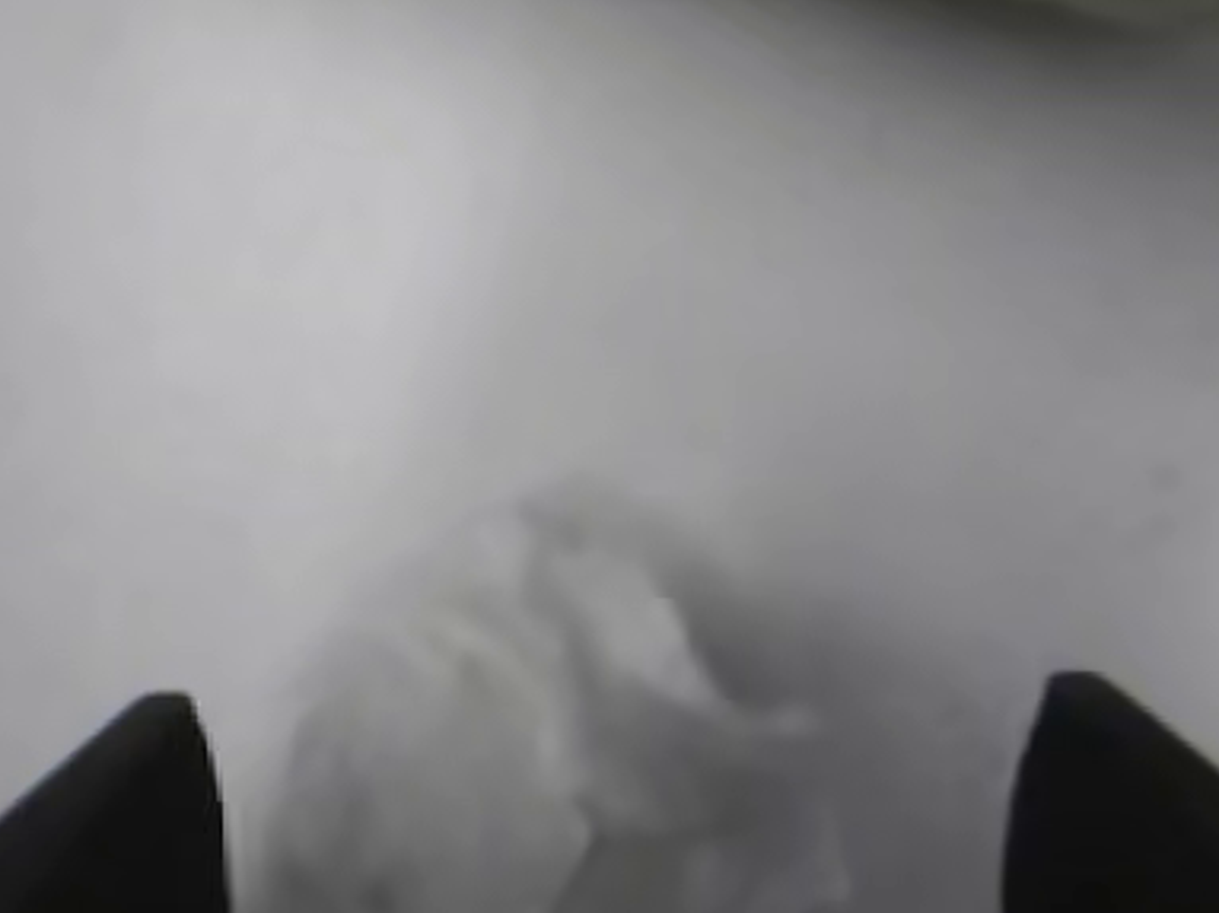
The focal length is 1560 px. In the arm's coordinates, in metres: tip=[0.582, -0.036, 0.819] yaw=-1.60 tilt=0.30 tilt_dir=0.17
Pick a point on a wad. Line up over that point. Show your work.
Wad: at (558, 755)
Going straight down, the gripper lands at: (641, 663)
Error right in the image ≈ -0.009 m
Error up in the image ≈ -0.009 m
Image right, in the arm's axes = (cos(yaw), sin(yaw)) = (cos(-1.60), sin(-1.60)) = (-0.029, -1.000)
Image up, in the arm's axes = (-sin(yaw), cos(yaw)) = (1.000, -0.029)
Move = error right × image right + error up × image up = -0.009 × (-0.029, -1.000) + (-0.009) × (1.000, -0.029) = (-0.009, 0.009) m
Goal = tip + move = (0.582, -0.036) + (-0.009, 0.009) = (0.573, -0.027) m
Distance to move = √((-0.009)² + 0.009²) = 0.013 m
Lined up before moving (within 0.02 m)? 0.013 < 0.02, so yes
